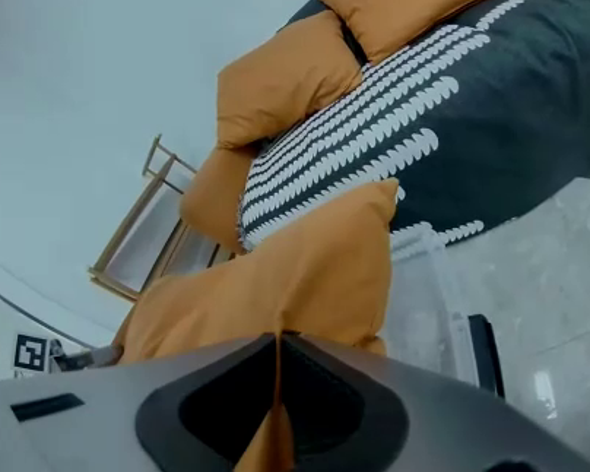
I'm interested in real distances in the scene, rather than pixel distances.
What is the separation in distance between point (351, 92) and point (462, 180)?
1.110 feet

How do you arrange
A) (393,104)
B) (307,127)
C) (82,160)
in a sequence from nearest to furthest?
(393,104) → (307,127) → (82,160)

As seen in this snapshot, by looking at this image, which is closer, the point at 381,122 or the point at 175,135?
the point at 381,122

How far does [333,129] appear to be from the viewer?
46.0cm

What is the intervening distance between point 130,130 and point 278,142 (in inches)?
38.84

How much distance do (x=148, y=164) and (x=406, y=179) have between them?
1256mm

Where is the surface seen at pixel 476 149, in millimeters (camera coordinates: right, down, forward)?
(318, -143, 306)

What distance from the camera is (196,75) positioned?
79.3 centimetres

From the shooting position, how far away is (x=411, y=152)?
1.135ft

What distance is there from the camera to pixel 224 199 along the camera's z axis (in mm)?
623

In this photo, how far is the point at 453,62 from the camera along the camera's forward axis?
10.91 inches

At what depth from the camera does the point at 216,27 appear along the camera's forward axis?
0.64 metres

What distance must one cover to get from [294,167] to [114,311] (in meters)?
1.00

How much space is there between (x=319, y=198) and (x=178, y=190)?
1048mm

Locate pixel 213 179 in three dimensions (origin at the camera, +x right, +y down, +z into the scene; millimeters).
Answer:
(-246, -172, 627)

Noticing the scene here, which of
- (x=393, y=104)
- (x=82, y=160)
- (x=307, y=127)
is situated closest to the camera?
(x=393, y=104)

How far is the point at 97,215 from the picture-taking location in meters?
0.86

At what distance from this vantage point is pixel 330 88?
1.688ft

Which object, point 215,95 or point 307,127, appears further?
point 215,95

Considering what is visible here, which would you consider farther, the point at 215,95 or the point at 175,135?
the point at 175,135

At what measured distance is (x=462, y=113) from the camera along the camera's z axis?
10.96 inches

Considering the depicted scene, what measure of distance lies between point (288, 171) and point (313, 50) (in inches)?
14.51

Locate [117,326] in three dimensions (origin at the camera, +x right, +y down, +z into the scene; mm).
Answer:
(-784, 420, 782)
